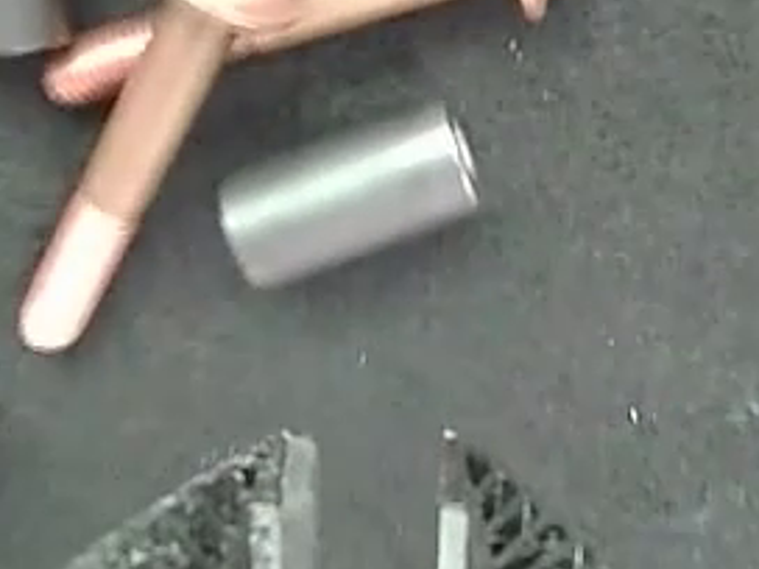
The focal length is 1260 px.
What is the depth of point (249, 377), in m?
0.214
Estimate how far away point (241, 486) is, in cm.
12.2
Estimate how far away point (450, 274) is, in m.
0.204
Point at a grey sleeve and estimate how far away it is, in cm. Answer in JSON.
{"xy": [347, 191], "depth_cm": 18.5}
